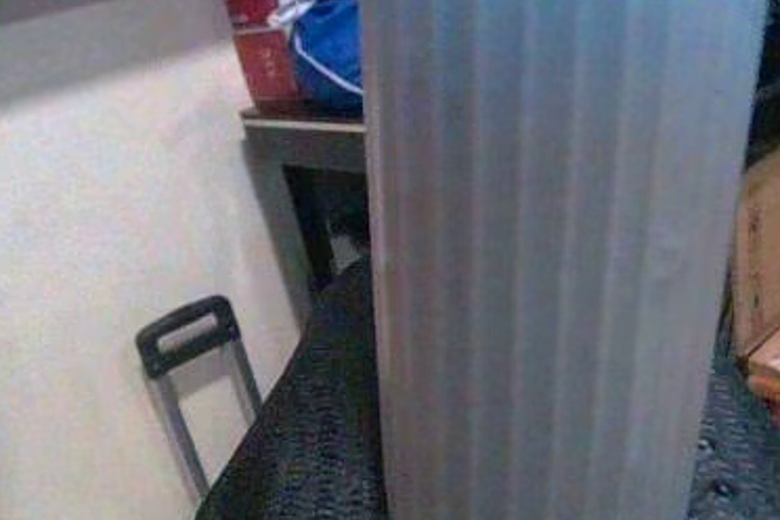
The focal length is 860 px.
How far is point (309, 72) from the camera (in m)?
1.037
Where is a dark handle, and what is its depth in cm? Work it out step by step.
Pixel: (158, 361)
Opposite edges: (142, 355), (230, 312)
Span in the image = sqrt((230 - 142)**2 + (355 - 312)**2) = 98 px
Real span ~ 13.6 cm
Distance from the camera = focal length * real span / span in the image = 860 * 13.6 / 98 = 119.3 cm
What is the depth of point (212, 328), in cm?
122.8
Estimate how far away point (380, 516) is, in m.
0.061
